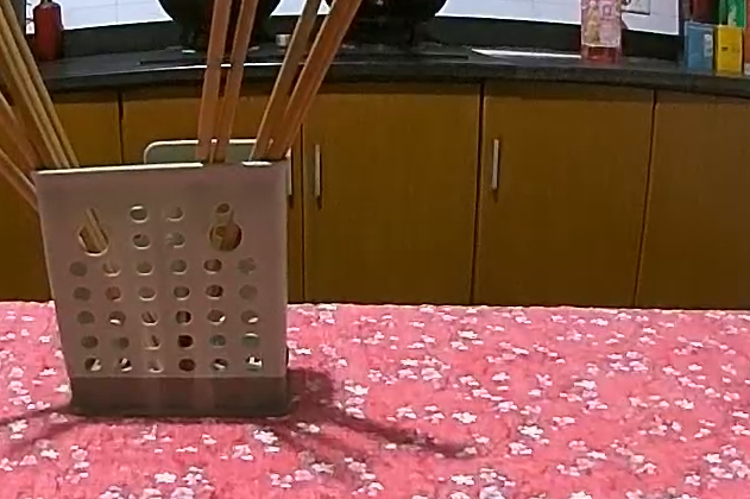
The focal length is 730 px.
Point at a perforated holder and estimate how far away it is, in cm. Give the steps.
Pixel: (171, 322)
Edge pixels: (52, 292), (285, 287)
Size in pixels = sqrt((285 - 52)^2 + (292 - 287)^2) = 233 px
Actual size: about 12.8 cm
Distance from the camera = focal length * actual size / size in pixels = 730 * 12.8 / 233 = 40.1 cm
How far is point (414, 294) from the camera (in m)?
1.638
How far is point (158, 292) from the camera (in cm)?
38.1
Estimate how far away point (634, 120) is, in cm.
150.8
